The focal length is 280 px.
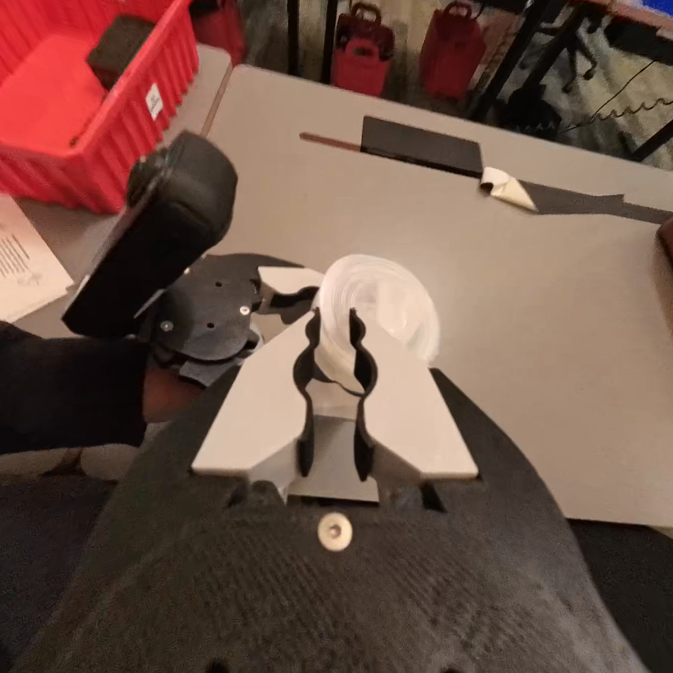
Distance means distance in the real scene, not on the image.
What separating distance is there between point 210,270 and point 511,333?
17.54 inches

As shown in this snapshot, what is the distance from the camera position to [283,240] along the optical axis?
17.16 inches

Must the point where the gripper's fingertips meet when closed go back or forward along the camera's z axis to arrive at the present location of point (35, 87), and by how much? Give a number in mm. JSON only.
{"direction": "forward", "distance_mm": 291}

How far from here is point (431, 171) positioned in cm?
54.9

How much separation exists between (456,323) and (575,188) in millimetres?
471

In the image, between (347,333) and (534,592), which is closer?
(534,592)

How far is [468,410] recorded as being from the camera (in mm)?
79

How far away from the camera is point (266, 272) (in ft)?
0.66

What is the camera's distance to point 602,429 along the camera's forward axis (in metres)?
0.41

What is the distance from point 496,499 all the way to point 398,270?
0.502 ft

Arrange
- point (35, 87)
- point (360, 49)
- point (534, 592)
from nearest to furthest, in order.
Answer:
point (534, 592)
point (35, 87)
point (360, 49)

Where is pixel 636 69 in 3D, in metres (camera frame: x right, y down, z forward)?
(2.750, -2.454, 2.592)

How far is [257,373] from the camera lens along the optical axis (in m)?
0.09

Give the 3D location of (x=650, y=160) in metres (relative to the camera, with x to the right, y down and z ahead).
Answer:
(2.329, -1.311, 2.097)

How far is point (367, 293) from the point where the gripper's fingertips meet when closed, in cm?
3.9

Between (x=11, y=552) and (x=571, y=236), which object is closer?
(x=11, y=552)

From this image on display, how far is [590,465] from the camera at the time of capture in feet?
1.27

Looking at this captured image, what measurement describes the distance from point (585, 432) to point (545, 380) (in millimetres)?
85

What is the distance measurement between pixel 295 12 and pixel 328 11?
180 millimetres

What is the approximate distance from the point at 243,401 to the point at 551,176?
0.80 meters

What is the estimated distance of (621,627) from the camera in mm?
304

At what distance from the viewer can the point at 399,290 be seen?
0.604ft

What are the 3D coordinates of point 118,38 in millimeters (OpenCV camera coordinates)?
(-347, -475, 450)

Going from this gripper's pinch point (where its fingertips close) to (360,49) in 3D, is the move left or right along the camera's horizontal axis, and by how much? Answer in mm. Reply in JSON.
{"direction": "right", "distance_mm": 127}

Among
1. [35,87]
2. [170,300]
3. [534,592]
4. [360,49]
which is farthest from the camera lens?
[360,49]

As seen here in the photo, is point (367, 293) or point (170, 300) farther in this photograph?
point (367, 293)

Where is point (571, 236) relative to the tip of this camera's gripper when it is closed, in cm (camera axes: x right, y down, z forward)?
(45.5, -18.0, 39.3)
